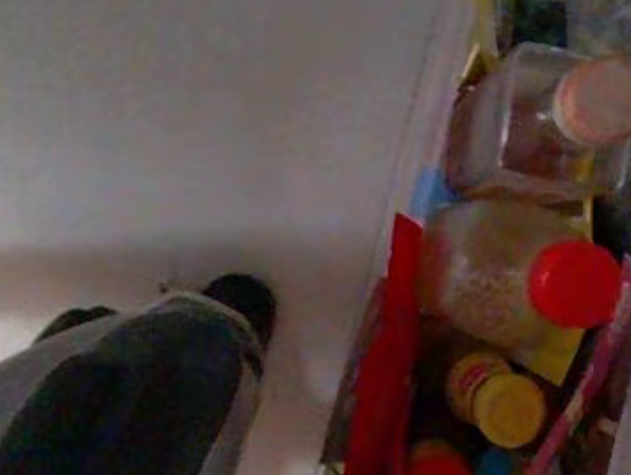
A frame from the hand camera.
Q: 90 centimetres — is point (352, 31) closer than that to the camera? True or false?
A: true
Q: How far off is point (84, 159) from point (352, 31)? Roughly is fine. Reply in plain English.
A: The distance is about 24 centimetres.
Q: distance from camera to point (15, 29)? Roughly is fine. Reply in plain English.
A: About 59 centimetres.
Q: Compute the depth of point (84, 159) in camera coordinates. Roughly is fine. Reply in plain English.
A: Looks like 60 centimetres.
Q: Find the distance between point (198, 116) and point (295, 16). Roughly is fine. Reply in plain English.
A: Estimated: 11 centimetres.
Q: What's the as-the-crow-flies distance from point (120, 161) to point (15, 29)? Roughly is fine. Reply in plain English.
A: I get 13 centimetres.
